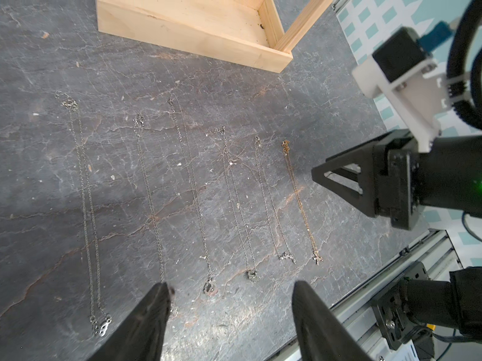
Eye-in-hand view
[request] how far ahead of the gripper tips is the wooden stand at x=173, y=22 along its axis
Use metres. Reply in plain English.
[reply] That'd be 0.253 m.
[request] Distance and direction, both horizontal and vertical, from the gripper's aim to the wooden stand (metres)? Reply in plain English.
[reply] Go 0.067 m to the left and 0.136 m up.
